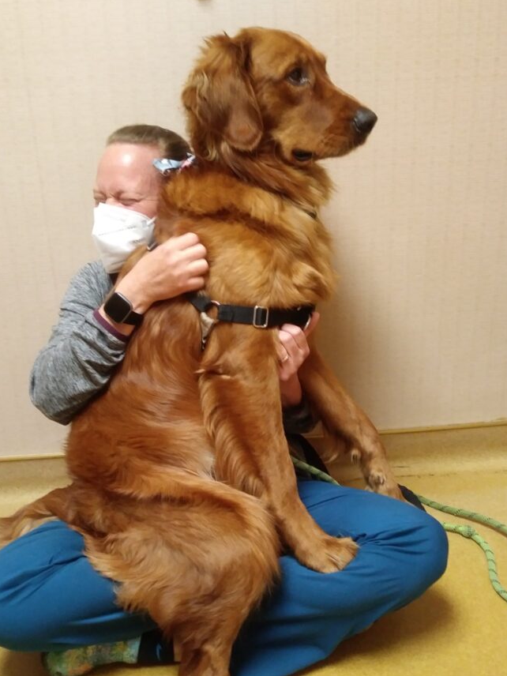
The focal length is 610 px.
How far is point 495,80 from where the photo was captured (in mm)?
1868

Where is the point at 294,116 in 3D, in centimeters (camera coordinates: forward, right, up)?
(137, 9, 49)

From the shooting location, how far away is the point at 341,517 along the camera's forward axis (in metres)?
1.45

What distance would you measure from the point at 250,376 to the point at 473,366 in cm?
113

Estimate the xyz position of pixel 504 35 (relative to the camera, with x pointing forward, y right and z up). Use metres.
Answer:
(1.83, 0.73, 0.88)

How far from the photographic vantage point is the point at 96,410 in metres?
1.40

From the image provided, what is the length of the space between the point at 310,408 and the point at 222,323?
489mm

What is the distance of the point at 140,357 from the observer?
1.38 meters

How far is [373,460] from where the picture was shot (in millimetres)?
1627

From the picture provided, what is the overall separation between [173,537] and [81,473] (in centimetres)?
28

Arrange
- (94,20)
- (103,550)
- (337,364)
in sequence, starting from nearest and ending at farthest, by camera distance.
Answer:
(103,550) → (94,20) → (337,364)

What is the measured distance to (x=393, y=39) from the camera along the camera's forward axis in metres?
1.80

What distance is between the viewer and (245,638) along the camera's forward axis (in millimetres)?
1381

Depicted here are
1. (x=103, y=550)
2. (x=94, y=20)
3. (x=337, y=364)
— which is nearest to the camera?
(x=103, y=550)

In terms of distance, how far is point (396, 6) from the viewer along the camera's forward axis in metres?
1.78

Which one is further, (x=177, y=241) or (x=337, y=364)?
(x=337, y=364)

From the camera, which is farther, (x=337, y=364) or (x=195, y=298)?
(x=337, y=364)

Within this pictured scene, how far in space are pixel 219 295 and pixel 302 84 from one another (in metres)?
0.50

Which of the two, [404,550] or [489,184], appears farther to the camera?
[489,184]

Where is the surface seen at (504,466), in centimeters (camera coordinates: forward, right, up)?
(218, 89, -46)

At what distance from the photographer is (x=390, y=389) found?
83.4 inches

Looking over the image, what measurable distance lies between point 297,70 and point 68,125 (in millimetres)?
785

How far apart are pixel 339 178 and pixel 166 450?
3.43 ft
